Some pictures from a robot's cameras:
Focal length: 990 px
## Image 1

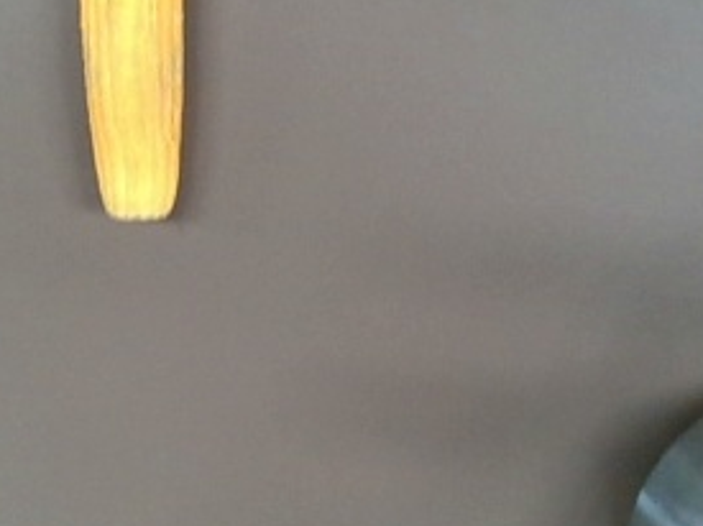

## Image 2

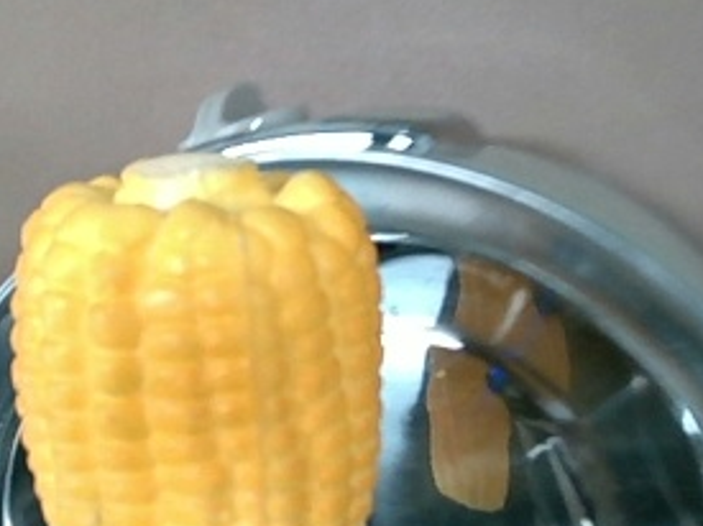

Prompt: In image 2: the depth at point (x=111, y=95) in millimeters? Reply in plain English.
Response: Depth: 380 millimeters.

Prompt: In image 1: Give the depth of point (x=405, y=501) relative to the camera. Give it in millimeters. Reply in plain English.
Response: Close to 608 millimeters.

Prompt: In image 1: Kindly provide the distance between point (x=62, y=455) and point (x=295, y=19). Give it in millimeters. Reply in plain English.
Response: It's about 287 millimeters.

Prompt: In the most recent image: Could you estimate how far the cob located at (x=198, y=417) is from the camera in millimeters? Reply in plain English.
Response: Its depth is about 117 millimeters.

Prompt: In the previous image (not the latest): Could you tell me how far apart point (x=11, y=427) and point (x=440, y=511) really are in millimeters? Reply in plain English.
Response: Around 262 millimeters, point to point.

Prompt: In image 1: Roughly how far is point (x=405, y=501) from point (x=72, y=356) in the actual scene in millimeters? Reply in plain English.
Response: They're about 218 millimeters apart.

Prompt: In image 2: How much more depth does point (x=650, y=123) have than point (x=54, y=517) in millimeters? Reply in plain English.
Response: Something like 205 millimeters.

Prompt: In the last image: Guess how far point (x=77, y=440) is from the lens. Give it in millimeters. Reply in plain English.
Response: Point (x=77, y=440) sits about 120 millimeters away.

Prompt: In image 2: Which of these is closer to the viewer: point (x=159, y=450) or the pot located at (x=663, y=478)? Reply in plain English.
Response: point (x=159, y=450)

